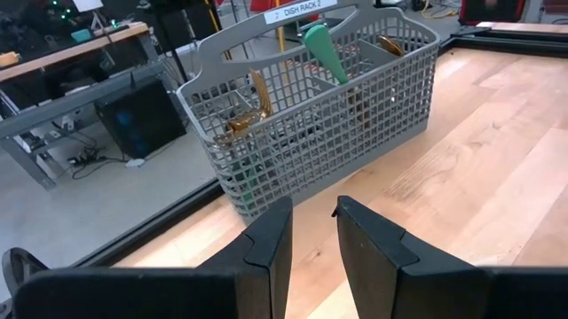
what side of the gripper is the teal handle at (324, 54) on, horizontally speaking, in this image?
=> right
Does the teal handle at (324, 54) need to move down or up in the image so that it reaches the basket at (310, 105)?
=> down
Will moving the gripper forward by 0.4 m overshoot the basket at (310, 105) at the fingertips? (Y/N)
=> Y.
